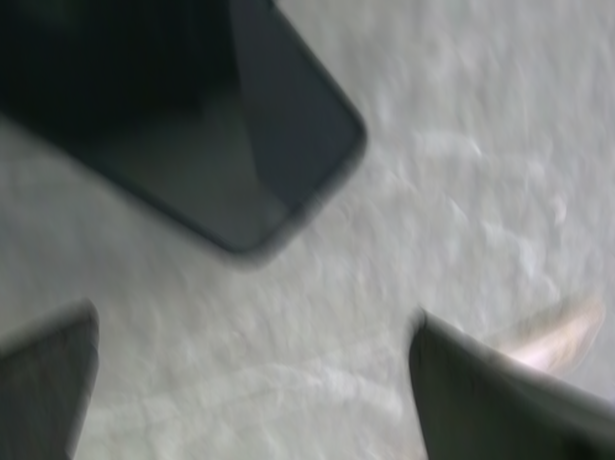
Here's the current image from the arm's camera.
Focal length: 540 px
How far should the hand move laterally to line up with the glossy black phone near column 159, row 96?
left 2.9cm
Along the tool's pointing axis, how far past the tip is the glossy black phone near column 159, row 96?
~6.0cm
